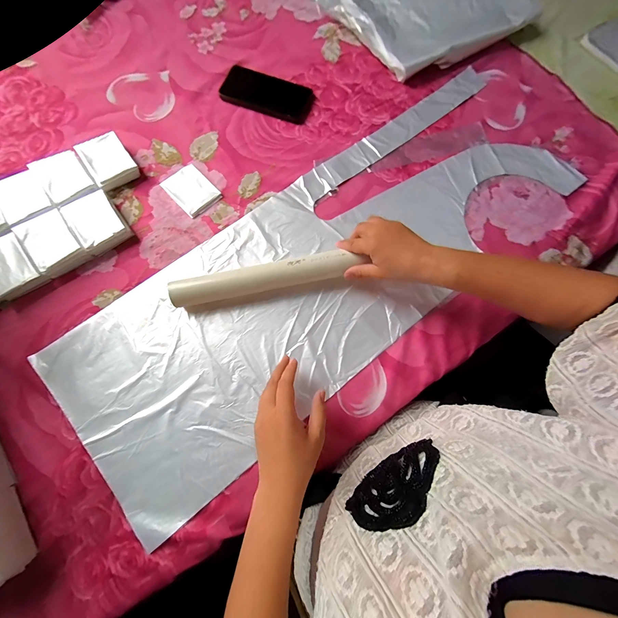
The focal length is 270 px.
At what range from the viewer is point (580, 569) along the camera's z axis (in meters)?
0.142

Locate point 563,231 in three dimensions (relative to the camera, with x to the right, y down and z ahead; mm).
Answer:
(413, -127, 432)

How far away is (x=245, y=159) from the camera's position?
46.0cm

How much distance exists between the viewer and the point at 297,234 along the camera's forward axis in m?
0.428

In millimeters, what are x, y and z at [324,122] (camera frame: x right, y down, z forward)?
(28, -338, 481)

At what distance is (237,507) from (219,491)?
3.1 centimetres

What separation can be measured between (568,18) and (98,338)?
1.055 m

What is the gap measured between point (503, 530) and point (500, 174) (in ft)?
1.685

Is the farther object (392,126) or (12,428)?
(392,126)

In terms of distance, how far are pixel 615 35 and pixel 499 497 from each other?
842 mm

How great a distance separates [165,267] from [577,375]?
52.1 cm

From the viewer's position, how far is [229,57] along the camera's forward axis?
505mm

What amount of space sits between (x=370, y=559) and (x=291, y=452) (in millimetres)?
105

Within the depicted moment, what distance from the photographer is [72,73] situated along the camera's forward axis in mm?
488

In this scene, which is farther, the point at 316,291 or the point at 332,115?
the point at 332,115

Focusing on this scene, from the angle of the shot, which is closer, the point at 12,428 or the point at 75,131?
the point at 12,428

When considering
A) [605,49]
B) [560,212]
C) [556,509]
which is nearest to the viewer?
[556,509]

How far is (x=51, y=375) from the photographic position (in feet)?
1.194

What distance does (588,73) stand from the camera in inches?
19.44

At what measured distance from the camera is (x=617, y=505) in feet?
0.506

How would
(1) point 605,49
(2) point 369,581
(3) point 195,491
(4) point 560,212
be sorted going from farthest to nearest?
1. (1) point 605,49
2. (4) point 560,212
3. (3) point 195,491
4. (2) point 369,581

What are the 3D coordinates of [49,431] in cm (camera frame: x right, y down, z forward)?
(-33.6, 15.9, 34.4)

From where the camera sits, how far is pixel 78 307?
15.42 inches
